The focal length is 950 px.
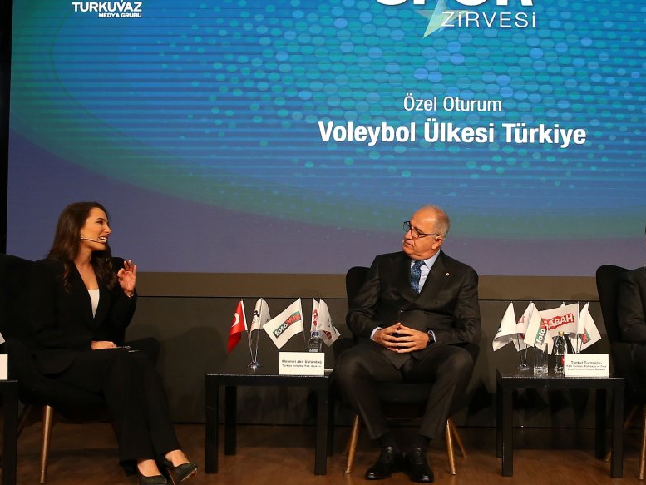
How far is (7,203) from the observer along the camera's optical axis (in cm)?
579

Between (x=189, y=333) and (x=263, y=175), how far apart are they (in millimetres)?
1008

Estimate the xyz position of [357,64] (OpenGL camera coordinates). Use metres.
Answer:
(0.20, 1.04, -5.60)

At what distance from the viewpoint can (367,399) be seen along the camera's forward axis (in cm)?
416

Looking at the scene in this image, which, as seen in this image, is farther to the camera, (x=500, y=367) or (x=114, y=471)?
(x=500, y=367)

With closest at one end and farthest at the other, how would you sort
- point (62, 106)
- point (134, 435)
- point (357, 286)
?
1. point (134, 435)
2. point (357, 286)
3. point (62, 106)

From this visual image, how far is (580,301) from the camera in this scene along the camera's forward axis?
210 inches

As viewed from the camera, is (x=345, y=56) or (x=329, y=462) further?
(x=345, y=56)

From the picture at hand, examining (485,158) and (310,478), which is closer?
(310,478)

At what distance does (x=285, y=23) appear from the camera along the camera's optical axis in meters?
5.65

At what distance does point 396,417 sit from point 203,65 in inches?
99.4

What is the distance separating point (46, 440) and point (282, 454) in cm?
115

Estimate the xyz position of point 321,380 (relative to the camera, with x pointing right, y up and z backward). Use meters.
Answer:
(0.00, -0.60, -4.17)

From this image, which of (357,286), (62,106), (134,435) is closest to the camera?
(134,435)

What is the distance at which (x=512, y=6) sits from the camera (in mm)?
5495

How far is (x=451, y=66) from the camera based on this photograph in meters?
5.53

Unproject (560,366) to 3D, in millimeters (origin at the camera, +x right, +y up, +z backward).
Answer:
(1115, -581, -4358)

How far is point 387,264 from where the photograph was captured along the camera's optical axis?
4.68m

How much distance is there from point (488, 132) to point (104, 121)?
2250 millimetres

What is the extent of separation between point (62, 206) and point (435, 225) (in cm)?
237

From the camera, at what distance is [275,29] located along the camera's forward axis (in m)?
5.66

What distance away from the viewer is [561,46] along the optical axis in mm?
5472

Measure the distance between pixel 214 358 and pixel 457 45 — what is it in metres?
2.30
